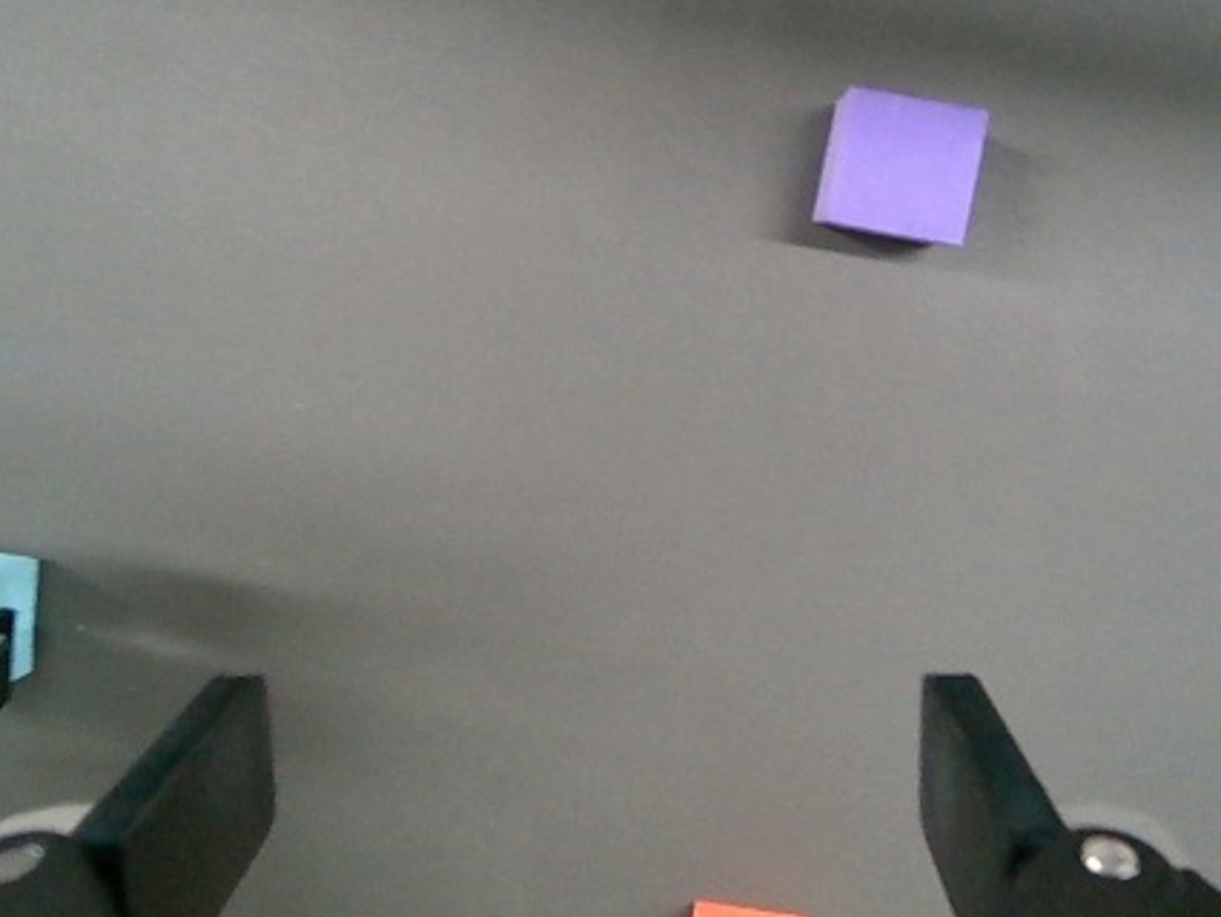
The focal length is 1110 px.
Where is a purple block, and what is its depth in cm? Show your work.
Location: (904, 159)
Opposite edges: (826, 152), (975, 180)
Size in the image = √((975 - 826)² + (180 - 152)²) = 152 px
Actual size ≈ 6.6 cm
Depth = focal length · actual size / size in the image = 1110 · 6.6 / 152 = 48.2 cm
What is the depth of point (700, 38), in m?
0.547
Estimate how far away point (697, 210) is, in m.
0.552
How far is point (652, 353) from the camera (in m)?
0.557
